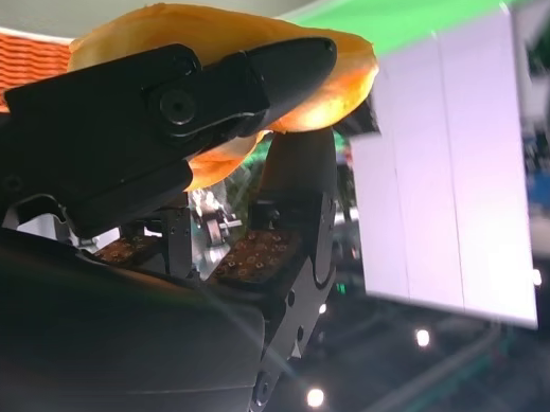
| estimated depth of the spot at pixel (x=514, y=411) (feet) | 9.3 |
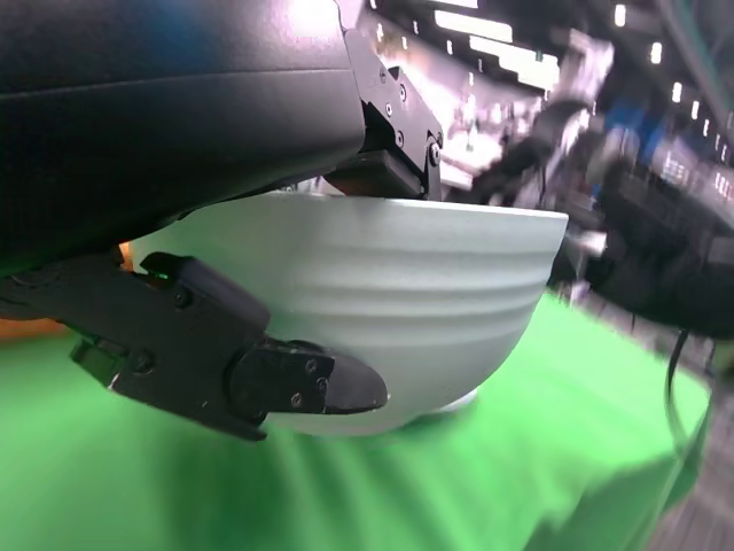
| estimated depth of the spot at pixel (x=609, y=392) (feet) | 1.7 |
